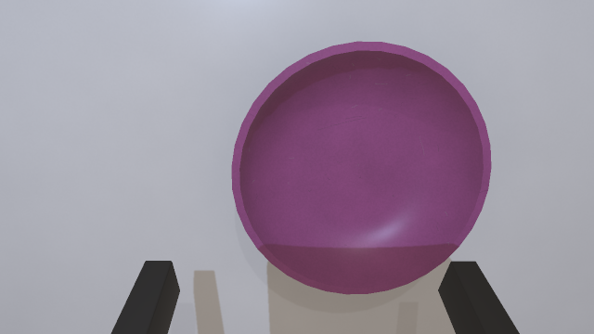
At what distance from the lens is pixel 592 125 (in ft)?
0.491

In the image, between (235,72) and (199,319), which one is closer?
(235,72)

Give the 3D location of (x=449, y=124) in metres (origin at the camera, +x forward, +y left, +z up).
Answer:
(0.134, -0.060, 0.017)

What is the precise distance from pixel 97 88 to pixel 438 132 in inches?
5.54

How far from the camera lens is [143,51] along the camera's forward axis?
0.138m

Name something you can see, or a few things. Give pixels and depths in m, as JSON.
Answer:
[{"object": "bowl", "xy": [361, 167], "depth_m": 0.147}]

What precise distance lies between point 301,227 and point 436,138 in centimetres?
6.8

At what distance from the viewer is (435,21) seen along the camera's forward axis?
0.454ft

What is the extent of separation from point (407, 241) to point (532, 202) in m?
0.064

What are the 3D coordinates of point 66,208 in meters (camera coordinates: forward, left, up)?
(0.152, 0.103, -0.018)

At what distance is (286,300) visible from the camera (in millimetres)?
165

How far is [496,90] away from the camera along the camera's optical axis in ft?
0.476

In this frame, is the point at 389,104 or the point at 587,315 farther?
the point at 587,315

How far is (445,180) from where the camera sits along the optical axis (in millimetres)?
142

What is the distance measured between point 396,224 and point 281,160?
0.058 metres

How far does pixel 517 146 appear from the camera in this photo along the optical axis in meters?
0.151

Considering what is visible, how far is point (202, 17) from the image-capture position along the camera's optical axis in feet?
0.445
